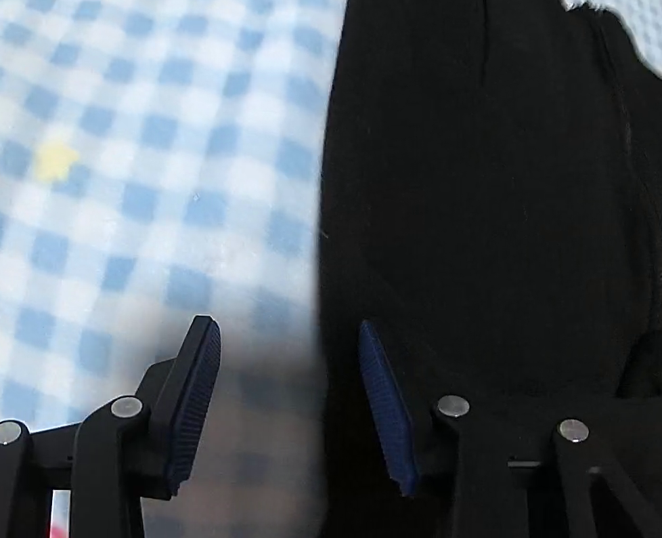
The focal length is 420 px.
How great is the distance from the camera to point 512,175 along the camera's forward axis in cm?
16.4

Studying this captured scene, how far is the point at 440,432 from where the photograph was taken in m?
0.07

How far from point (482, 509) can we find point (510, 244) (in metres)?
0.12

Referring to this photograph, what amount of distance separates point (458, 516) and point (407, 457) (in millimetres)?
20

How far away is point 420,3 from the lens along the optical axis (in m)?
0.17

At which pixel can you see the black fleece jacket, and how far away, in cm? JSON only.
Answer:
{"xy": [513, 204], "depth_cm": 16.2}

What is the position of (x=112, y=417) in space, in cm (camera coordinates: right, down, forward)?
(-4.0, 2.9, 6.7)

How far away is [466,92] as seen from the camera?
0.535 feet

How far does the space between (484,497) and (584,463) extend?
21 mm

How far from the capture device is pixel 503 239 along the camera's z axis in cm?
15.7

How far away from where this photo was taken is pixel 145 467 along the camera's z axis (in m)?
0.06

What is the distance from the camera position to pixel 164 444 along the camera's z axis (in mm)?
67

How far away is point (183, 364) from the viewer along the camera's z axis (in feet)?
0.29

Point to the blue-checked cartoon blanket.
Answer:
[39,96]

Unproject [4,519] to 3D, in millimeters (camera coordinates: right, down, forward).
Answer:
(-48, 41, 41)

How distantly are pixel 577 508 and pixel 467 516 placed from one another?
19 mm
